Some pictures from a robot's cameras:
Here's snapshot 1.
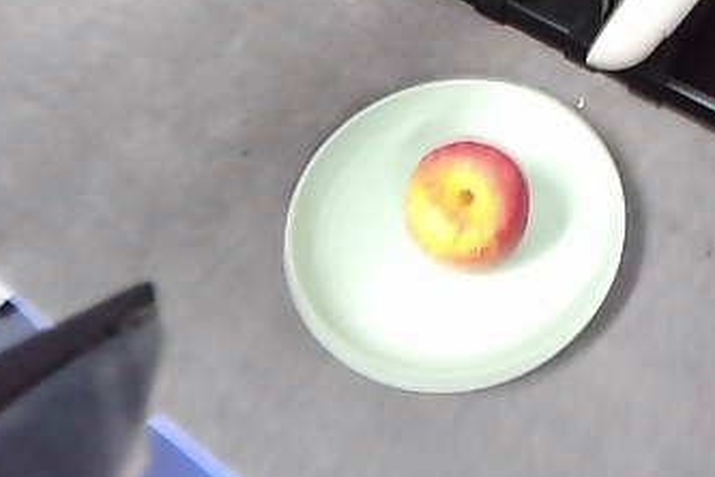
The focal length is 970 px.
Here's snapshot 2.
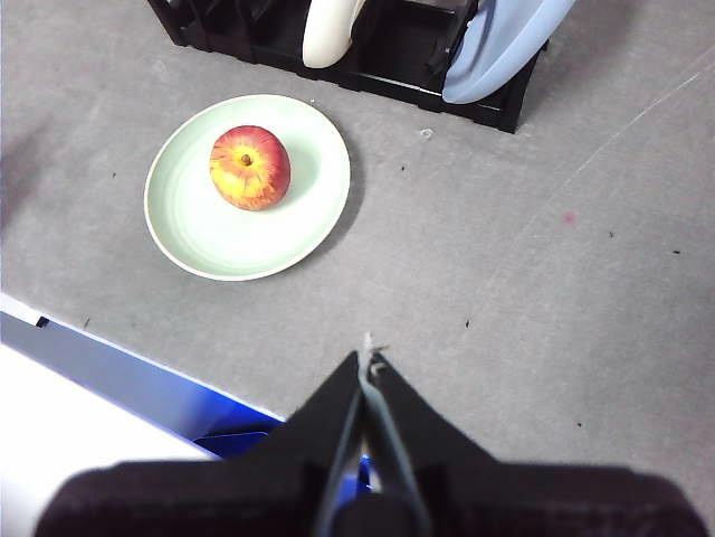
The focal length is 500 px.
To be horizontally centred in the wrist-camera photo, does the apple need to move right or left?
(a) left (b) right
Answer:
(b) right
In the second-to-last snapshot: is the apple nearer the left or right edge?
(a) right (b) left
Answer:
(a) right
